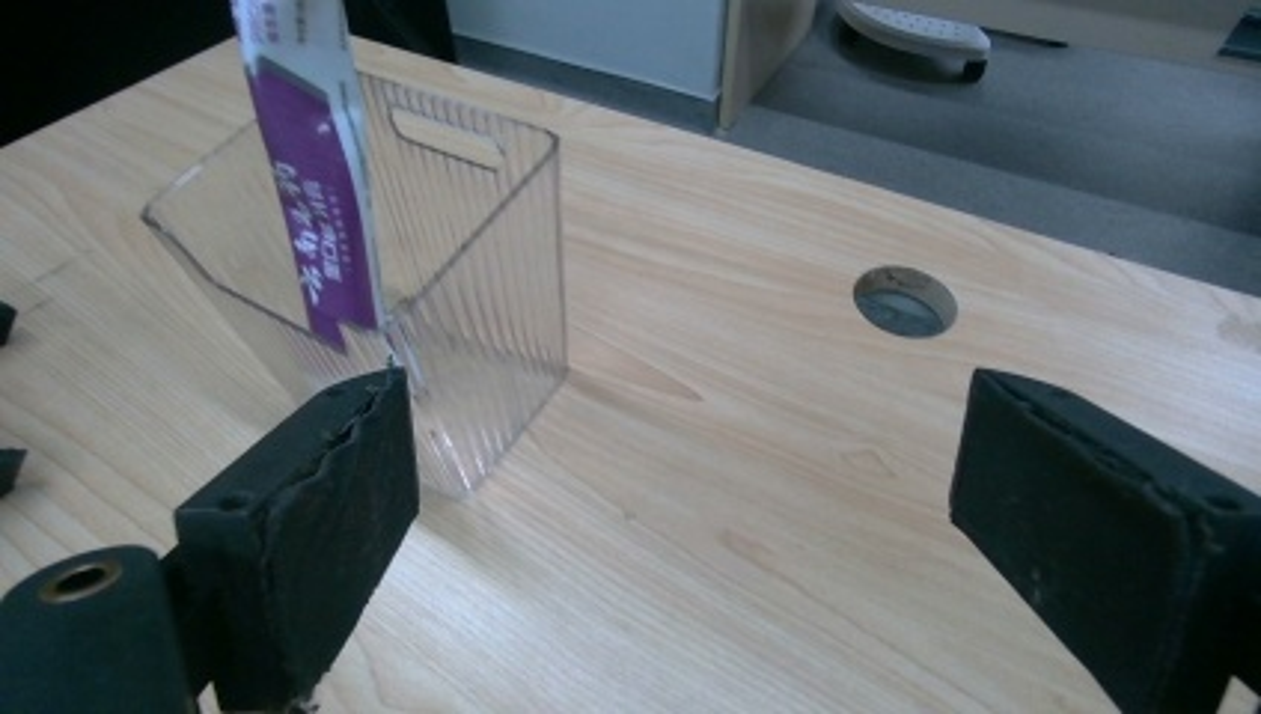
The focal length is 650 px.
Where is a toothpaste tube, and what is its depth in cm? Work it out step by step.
Location: (289, 31)
Edge pixels: (274, 177), (364, 157)
Size in pixels = √((364 − 274)² + (177 − 157)²) = 92 px
Actual size ≈ 3.1 cm
Depth = focal length × actual size / size in pixels = 650 × 3.1 / 92 = 21.9 cm
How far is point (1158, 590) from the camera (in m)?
0.062
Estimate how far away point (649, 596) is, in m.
0.230
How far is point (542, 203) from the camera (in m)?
0.209
